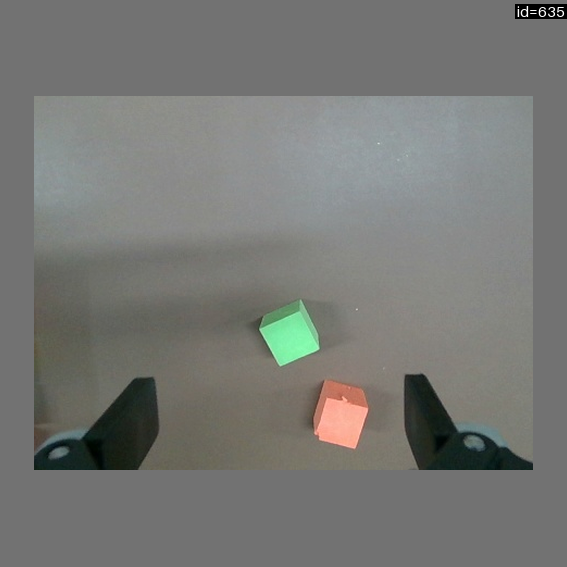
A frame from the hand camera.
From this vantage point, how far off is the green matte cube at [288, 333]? 22.0 inches.
